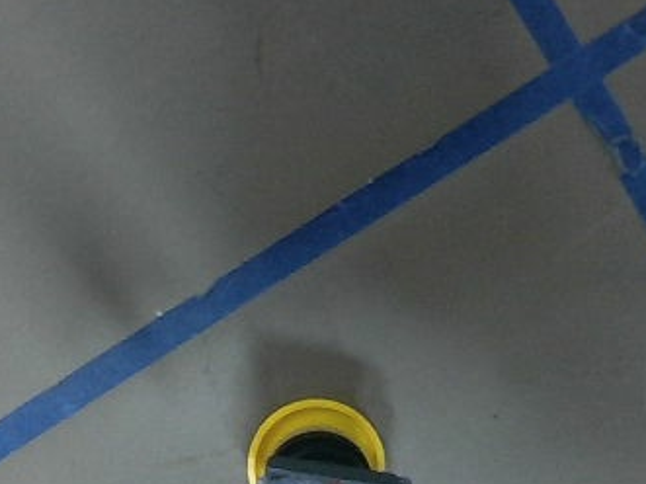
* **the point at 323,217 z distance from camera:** 24.4 centimetres
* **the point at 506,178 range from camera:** 24.6 centimetres
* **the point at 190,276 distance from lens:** 24.4 centimetres
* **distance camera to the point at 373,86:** 24.1 centimetres
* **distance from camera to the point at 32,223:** 24.0 centimetres
